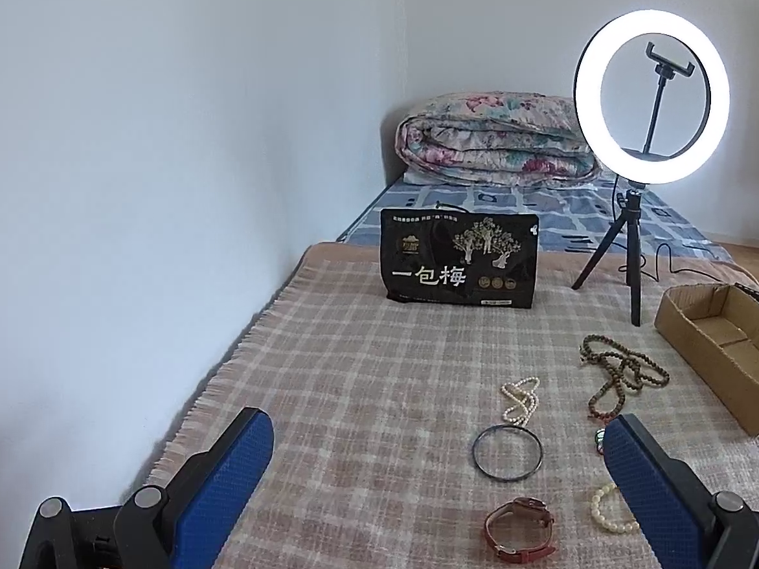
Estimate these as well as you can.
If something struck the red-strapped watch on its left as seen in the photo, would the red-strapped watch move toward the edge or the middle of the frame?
The edge
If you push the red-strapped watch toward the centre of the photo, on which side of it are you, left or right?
Right
